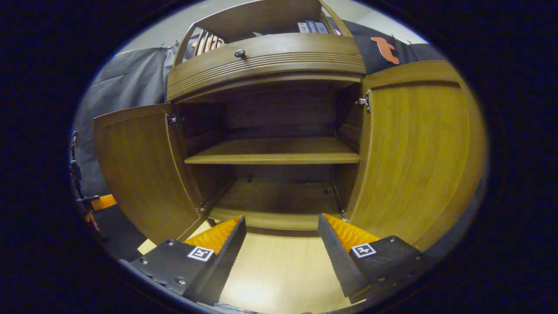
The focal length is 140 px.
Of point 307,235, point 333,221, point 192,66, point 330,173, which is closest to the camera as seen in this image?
point 333,221

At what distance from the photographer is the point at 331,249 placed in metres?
0.093

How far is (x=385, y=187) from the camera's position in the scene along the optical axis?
18.8 centimetres

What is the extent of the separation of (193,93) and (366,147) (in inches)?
16.69

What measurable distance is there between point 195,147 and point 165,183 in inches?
7.02

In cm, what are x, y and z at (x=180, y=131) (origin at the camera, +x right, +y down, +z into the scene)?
(-29.4, -9.8, 33.5)

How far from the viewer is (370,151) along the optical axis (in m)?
0.240

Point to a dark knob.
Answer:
(240,53)

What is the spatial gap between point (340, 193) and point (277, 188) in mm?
290

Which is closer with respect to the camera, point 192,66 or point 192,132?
point 192,66

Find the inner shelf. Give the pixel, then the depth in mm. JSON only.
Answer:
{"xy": [274, 155], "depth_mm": 355}

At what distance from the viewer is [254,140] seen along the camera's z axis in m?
0.532

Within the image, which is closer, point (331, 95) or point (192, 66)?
point (192, 66)

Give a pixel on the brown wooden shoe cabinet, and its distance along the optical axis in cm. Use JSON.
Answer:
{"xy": [270, 65], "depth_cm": 21.4}

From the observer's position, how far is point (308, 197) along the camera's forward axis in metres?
0.570

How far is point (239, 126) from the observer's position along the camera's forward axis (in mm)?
565

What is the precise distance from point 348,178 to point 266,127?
374 mm

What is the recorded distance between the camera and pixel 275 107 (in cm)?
51.2

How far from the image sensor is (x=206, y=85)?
0.798 ft

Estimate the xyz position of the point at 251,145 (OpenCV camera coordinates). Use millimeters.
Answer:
(-95, -56, 464)
